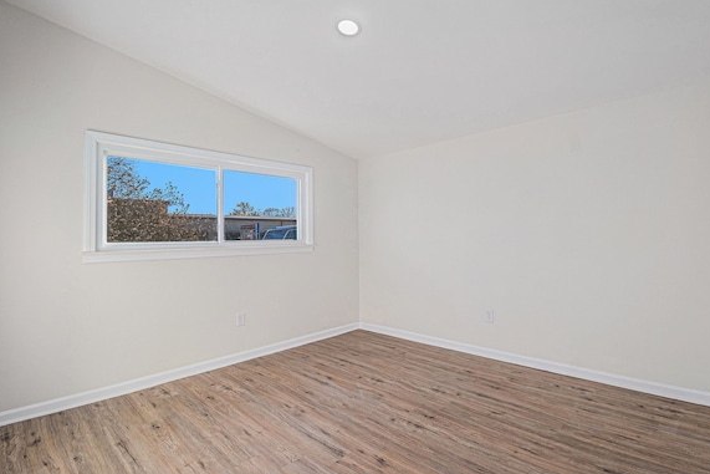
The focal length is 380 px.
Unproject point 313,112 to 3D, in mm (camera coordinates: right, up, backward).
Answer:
(-378, 1168, -3561)

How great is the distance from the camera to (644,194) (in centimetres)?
268

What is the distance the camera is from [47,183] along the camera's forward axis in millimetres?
2643

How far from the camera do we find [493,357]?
3.53 metres

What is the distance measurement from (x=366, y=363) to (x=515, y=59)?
8.90 feet

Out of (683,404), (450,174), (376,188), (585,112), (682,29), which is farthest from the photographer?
(376,188)

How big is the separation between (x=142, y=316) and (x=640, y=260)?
12.5 ft

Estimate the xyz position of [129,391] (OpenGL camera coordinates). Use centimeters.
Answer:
(-169, -116, -295)

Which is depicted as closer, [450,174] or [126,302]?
[126,302]

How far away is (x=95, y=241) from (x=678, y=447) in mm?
3894

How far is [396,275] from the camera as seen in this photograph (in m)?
4.38

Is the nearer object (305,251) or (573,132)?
(573,132)

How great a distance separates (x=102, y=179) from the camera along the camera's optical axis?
289 cm

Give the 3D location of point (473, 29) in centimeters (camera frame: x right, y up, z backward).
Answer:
(70, 122, -219)

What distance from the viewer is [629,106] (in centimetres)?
273

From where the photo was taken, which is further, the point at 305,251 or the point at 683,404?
the point at 305,251

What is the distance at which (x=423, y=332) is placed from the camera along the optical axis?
13.6ft

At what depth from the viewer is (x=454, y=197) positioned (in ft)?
12.5

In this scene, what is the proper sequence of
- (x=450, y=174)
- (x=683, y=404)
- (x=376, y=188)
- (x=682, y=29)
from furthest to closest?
(x=376, y=188) > (x=450, y=174) > (x=683, y=404) > (x=682, y=29)

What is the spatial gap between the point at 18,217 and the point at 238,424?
6.40 feet

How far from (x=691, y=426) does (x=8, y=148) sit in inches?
180

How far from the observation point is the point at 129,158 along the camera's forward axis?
121 inches

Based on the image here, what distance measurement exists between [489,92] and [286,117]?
1918 mm
